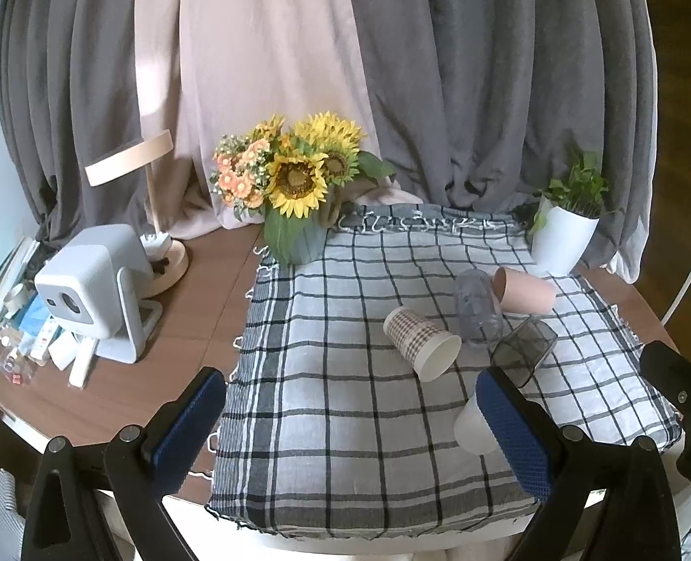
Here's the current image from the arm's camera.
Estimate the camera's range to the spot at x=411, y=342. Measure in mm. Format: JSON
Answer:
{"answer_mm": 367}
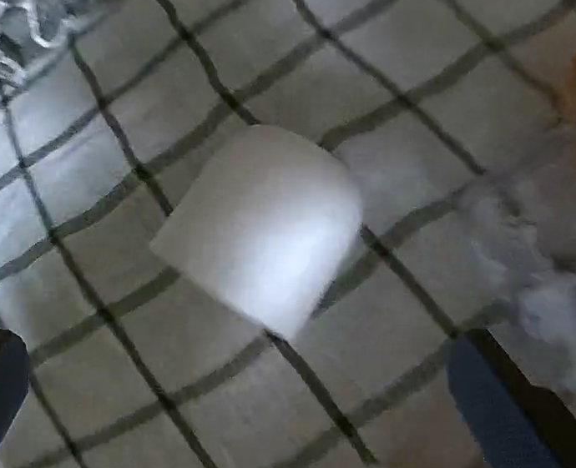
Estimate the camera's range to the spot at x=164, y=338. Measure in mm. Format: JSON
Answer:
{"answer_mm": 234}
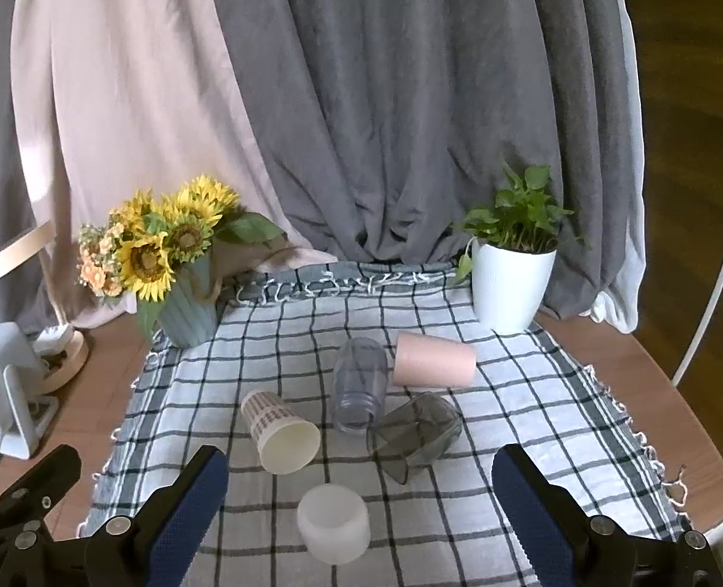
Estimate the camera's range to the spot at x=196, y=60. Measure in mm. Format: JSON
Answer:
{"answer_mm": 493}
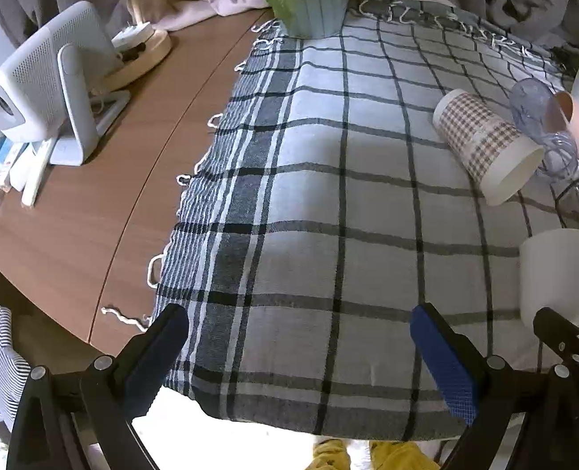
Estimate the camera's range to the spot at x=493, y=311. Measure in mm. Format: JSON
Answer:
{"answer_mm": 155}
